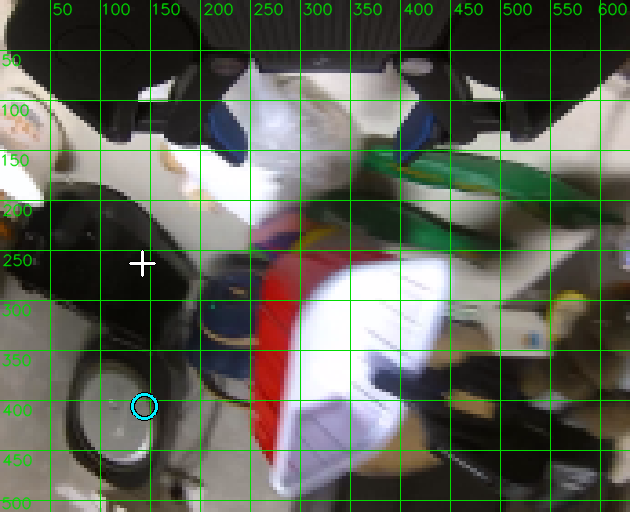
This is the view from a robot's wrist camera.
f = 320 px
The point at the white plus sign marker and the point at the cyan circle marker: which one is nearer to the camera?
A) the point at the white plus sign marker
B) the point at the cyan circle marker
A
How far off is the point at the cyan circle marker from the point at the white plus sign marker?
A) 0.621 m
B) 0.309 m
B
